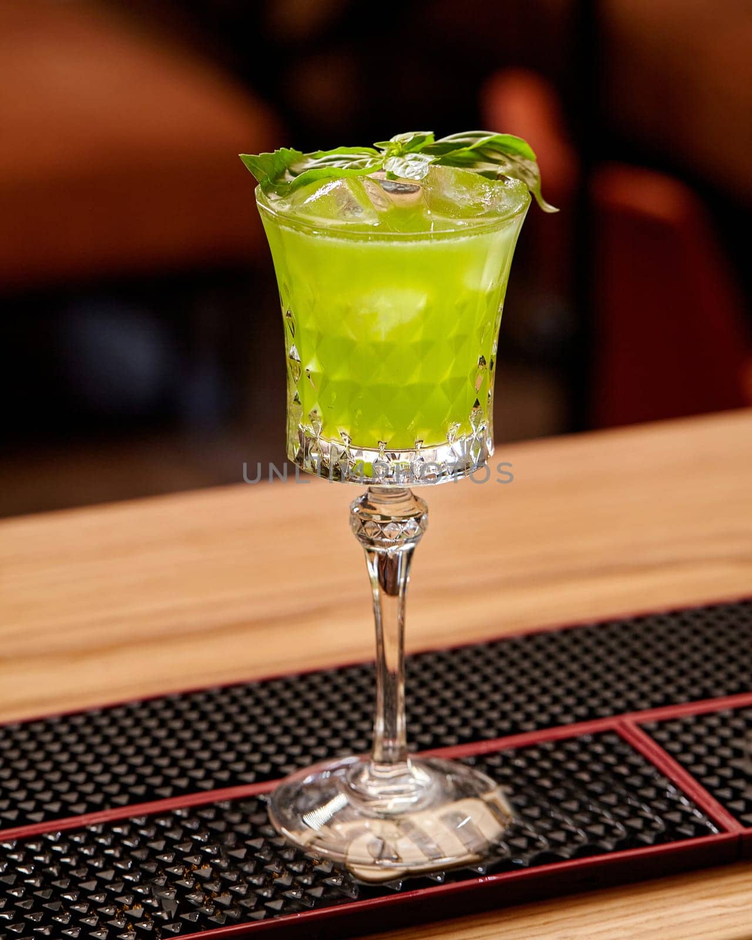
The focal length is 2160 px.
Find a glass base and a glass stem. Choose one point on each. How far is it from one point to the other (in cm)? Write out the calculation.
Glass base: at (392, 815), depth ~ 69.4 cm
Glass stem: at (390, 582), depth ~ 69.3 cm
Difference in the image plane ~ 7.5 cm
Depth difference = 69.4 - 69.3 = 0.1 cm
Total distance = sqrt(difference in the image plane**2 + depth difference**2) = sqrt(7.5**2 + 0.1**2) = 7.5 cm
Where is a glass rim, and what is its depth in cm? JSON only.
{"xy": [388, 234], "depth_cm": 62.7}
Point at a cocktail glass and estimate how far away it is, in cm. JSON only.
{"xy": [392, 436], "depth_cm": 66.3}
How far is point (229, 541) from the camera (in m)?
0.918
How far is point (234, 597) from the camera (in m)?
0.863
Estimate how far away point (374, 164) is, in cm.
63.8
